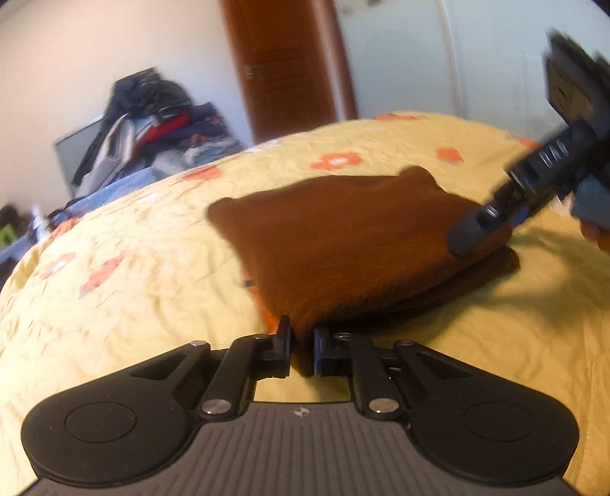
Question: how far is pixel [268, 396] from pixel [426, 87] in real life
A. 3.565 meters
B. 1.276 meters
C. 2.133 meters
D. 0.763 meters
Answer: B. 1.276 meters

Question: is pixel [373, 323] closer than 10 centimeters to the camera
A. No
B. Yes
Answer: A. No

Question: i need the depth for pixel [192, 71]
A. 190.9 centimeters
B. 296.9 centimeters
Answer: A. 190.9 centimeters

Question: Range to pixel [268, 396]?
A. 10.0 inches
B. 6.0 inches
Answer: B. 6.0 inches

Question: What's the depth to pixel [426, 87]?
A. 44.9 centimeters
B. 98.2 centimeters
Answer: B. 98.2 centimeters

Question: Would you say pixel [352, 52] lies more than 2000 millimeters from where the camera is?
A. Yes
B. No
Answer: B. No

